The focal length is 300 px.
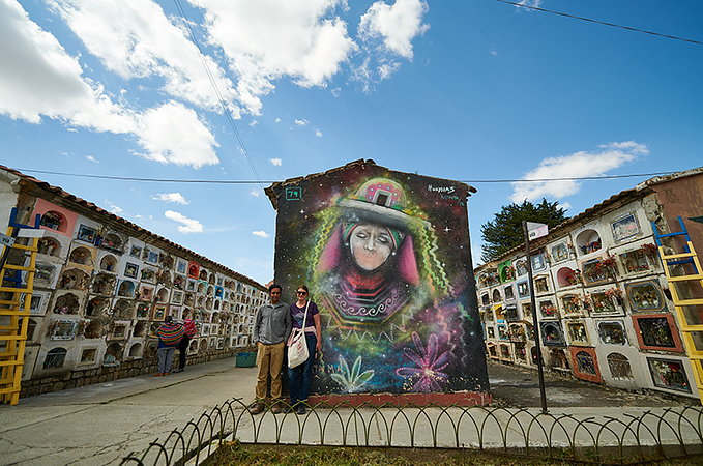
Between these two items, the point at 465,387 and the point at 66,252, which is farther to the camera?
the point at 66,252

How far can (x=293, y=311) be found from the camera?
16.9ft

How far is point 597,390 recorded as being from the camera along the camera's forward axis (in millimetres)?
7215

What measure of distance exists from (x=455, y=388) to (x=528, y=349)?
24.0ft

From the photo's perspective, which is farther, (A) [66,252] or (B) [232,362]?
(B) [232,362]

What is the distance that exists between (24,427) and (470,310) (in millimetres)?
6656

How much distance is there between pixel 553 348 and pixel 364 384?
24.9ft

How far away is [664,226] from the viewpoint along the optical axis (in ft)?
20.4

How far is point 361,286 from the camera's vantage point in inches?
222

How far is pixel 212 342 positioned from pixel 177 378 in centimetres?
509

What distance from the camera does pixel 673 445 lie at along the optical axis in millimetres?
3406

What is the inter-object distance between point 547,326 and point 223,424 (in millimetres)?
10132

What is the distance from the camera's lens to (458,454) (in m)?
3.22

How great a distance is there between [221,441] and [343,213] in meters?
4.04

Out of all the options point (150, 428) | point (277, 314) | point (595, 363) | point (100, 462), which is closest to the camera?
point (100, 462)

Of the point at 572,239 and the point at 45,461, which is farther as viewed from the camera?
the point at 572,239

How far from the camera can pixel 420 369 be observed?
526cm

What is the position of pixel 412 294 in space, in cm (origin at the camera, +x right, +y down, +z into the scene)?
(113, 114, 564)

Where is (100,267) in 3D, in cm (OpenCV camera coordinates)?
(-628, 87, 762)

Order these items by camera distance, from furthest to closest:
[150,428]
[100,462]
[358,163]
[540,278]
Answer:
[540,278]
[358,163]
[150,428]
[100,462]

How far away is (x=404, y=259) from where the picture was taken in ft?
19.1

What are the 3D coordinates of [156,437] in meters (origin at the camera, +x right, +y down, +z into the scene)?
(-2.27, 2.38, 3.54)

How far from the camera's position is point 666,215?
6.23 metres
